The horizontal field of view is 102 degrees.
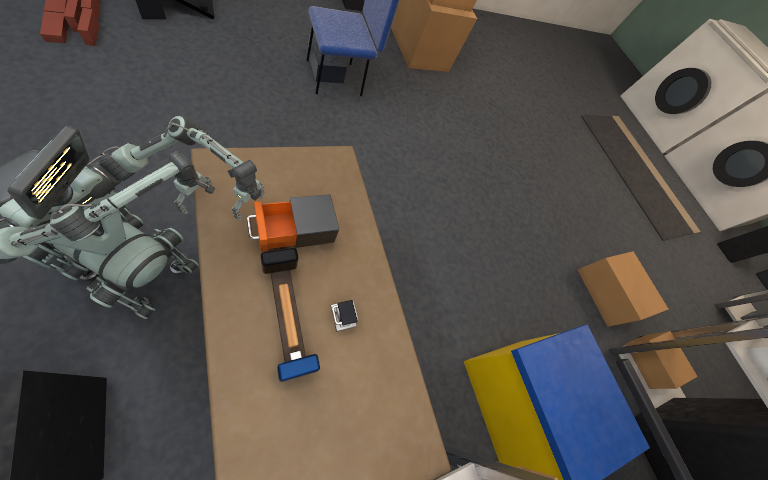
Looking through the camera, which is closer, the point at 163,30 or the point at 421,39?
the point at 163,30

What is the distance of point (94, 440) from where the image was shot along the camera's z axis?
142.0cm

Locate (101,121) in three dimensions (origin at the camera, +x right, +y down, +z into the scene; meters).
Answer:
(-1.985, -0.833, 2.176)

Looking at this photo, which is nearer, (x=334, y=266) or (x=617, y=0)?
(x=334, y=266)

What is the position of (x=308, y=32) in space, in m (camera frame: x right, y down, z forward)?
(-0.794, -2.182, 3.256)

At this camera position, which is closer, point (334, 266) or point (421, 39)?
point (334, 266)

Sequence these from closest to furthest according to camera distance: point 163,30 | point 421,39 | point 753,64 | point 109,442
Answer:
point 109,442, point 163,30, point 421,39, point 753,64

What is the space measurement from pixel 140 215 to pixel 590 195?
4.219 meters

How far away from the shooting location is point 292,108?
2749 millimetres

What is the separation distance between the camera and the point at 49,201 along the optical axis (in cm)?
97.1

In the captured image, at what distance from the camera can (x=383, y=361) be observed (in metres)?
1.294

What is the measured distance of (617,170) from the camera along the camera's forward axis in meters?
3.886

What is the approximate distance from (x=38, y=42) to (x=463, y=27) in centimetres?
359.8

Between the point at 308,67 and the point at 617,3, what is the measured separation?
571.5 centimetres

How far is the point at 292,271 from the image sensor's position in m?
1.340

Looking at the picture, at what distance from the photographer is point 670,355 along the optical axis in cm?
245.0

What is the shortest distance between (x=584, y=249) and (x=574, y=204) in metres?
0.549

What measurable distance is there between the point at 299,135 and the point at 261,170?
127.5cm

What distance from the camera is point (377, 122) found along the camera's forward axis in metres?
2.995

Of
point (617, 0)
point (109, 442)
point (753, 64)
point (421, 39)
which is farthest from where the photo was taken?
point (617, 0)

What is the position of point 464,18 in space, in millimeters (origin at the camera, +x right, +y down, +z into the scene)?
(819, -2254, 3152)

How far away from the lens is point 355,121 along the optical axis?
291.3cm

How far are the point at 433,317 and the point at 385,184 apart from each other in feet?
3.892
